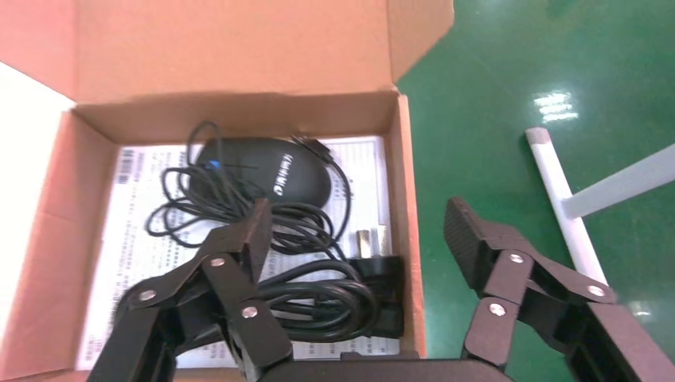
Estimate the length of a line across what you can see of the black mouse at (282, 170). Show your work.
Actual span ≈ 9.6 cm
Edge pixels: (199, 154), (331, 180)
Span in the image = √((331 − 199)² + (180 − 154)²) = 135 px
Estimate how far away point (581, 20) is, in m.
1.00
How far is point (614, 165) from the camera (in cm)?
90.2
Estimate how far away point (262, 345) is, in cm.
7.5
